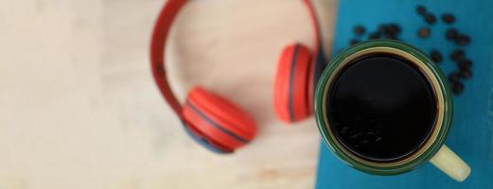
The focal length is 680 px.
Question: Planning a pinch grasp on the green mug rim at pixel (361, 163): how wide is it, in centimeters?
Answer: About 9.0 cm.

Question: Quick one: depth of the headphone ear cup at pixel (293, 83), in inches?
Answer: About 22.1 in.

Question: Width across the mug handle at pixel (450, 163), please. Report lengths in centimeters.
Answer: About 1.4 cm.

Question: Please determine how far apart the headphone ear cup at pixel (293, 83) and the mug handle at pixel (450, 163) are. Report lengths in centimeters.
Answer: About 15.1 cm.

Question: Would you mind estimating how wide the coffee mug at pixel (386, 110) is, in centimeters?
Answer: About 9.1 cm.

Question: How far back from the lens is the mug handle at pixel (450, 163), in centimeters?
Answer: About 46.2 cm.

